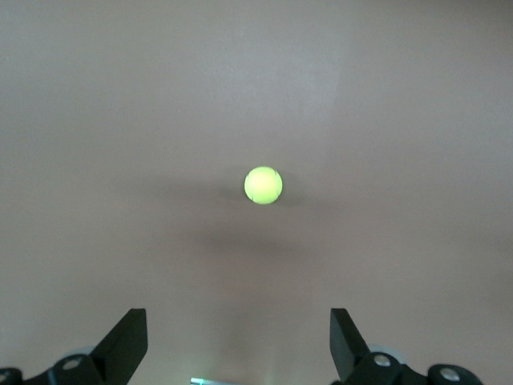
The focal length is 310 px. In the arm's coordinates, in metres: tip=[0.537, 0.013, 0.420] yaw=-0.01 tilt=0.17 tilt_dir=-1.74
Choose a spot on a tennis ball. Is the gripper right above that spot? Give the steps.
Tennis ball: at (262, 184)
Where the gripper would land: (258, 178)
Gap right in the picture ≈ 0.007 m
Gap up in the picture ≈ -0.009 m
Picture right, in the arm's axes = (cos(yaw), sin(yaw)) = (cos(-0.01), sin(-0.01)) = (1.000, -0.010)
Picture up, in the arm's axes = (-sin(yaw), cos(yaw)) = (0.010, 1.000)
Move = gap right × picture right + gap up × picture up = 0.007 × (1.000, -0.010) + (-0.009) × (0.010, 1.000) = (0.007, -0.009) m
Target = tip + move = (0.537, 0.013) + (0.007, -0.009) = (0.544, 0.004) m
Length of the move = √(0.007² + (-0.009)²) = 0.011 m
Lined up (within 0.02 m)? 0.011 < 0.02, so yes
